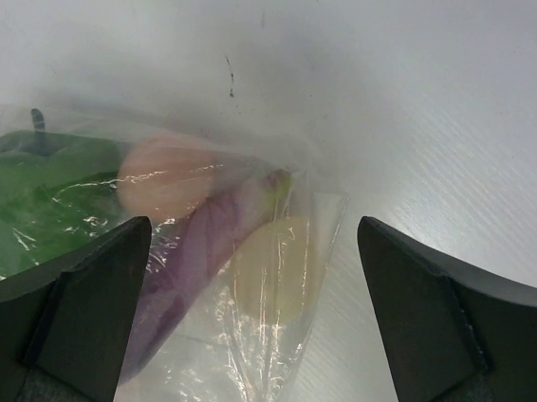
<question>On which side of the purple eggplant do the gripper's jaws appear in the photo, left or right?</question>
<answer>right</answer>
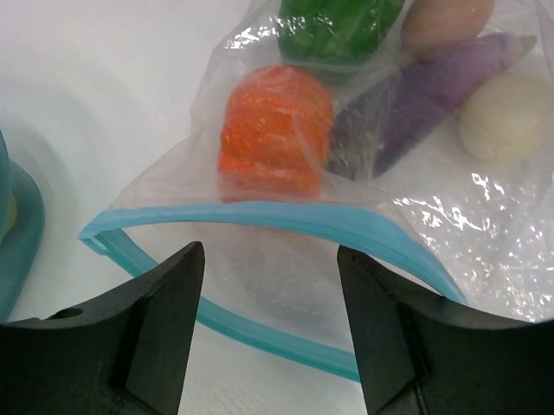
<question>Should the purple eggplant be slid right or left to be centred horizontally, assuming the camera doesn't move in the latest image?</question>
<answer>left</answer>
